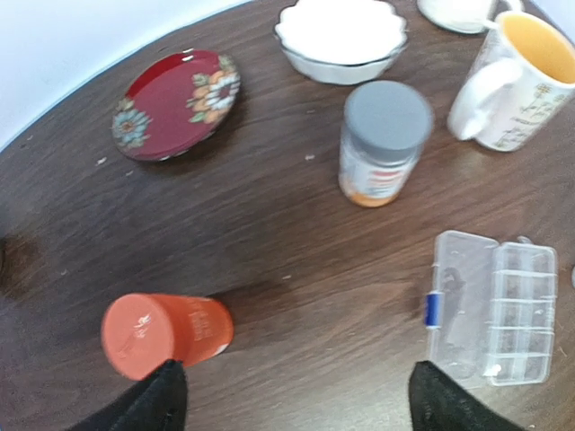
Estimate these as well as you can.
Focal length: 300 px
Input: Camera distance of the spot at pixel column 427, row 96?
Output: Approximately 287 mm.
Input: Let me know the depth of the spot at pixel column 535, row 241.
Output: It's roughly 236 mm from the lens.
Input: Estimate the camera's range to the spot at pixel column 225, row 219.
Output: 275 mm or so.
Input: how far between the spot at pixel column 225, row 219 and the spot at pixel column 319, row 143
Output: Roughly 115 mm in a straight line.
Input: Quick one: depth of the spot at pixel column 89, row 371?
Output: 249 mm from the camera.
Input: Give me the direct distance from the spot at pixel column 427, row 96 to the spot at pixel column 535, row 241.
Output: Best guess: 189 mm.
Input: What distance separates the spot at pixel column 45, row 292 from the camera?
Output: About 278 mm.
